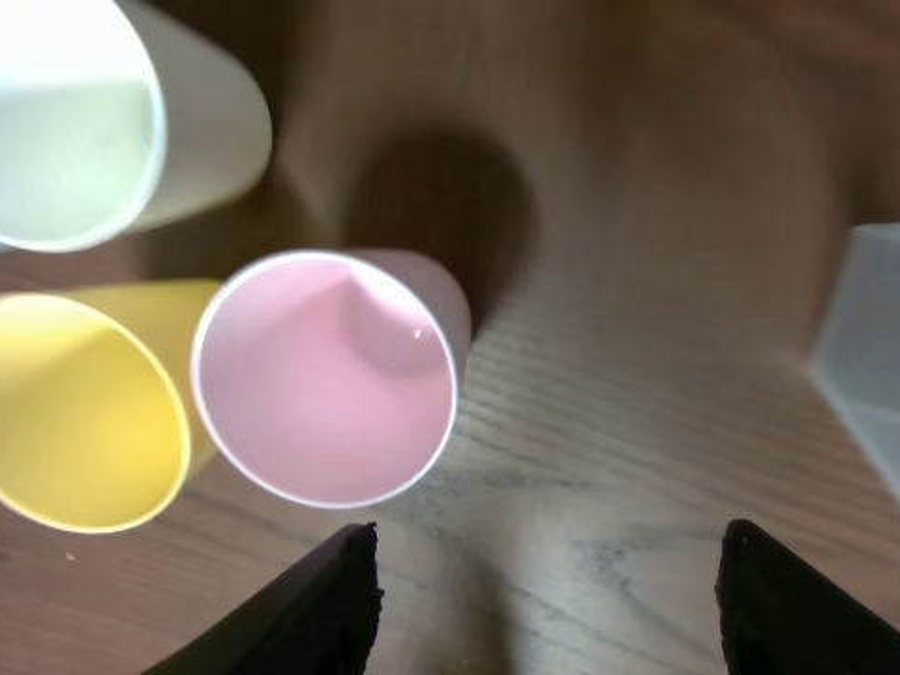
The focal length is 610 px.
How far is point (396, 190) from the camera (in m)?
0.237
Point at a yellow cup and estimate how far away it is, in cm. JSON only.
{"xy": [70, 422], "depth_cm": 21.3}
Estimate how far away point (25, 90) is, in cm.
19.6
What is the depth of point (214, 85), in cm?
18.5
